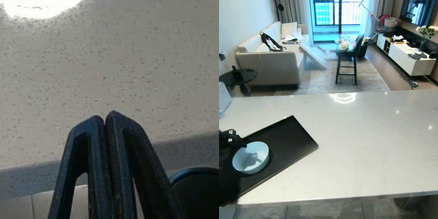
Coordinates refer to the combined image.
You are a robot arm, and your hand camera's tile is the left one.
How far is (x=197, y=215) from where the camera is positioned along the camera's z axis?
3.002 feet

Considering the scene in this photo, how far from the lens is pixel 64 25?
495mm

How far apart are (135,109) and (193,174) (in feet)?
1.991

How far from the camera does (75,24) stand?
0.495 meters

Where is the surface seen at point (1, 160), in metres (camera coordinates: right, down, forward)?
(-0.086, 0.041, 0.372)

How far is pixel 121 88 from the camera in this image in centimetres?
42.6

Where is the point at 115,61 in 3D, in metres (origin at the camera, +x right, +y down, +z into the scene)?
(0.004, -0.043, 0.452)

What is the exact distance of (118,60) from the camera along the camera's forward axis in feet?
1.487

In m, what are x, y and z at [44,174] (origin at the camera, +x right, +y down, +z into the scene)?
(-0.052, 0.052, 0.374)

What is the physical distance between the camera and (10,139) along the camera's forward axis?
38.8 cm

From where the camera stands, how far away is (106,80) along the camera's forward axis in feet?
1.423

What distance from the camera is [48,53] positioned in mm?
465

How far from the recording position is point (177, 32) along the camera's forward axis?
47.8 centimetres

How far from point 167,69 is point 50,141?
0.129m
